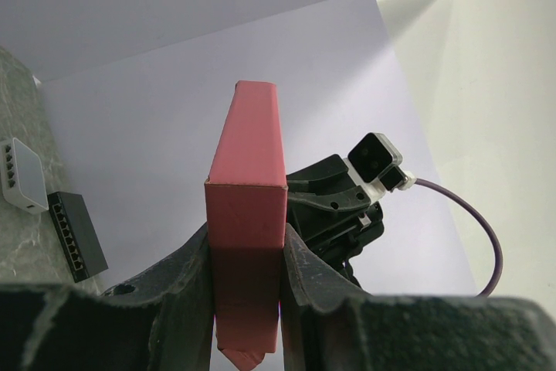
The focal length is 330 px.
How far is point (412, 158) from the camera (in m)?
0.900
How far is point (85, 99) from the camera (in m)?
0.779
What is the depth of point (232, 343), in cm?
13.8
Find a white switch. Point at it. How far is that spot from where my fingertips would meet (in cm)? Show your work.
Where the fingertips would meet: pixel (251, 226), depth ≈ 14.9 cm
White switch: pixel (19, 173), depth ≈ 47.7 cm
Ahead = object depth - fingertip depth = 47.7 - 14.9 = 32.8 cm
Right of the fingertips ≈ -34.8 cm
Down from the fingertips ≈ -3.8 cm
Total distance = √(ahead² + right² + down²) = √(32.8² + (-34.8)² + (-3.8)²) = 48.0 cm
